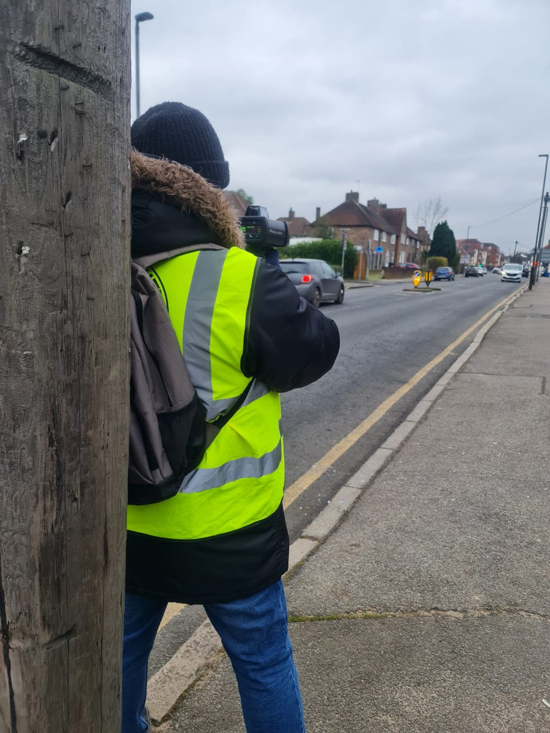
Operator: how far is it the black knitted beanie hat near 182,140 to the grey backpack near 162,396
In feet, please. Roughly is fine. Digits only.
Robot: 2
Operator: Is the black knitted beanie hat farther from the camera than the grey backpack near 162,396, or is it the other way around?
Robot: black knitted beanie hat
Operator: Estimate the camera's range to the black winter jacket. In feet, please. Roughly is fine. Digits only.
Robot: 5
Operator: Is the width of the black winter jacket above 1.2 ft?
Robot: yes
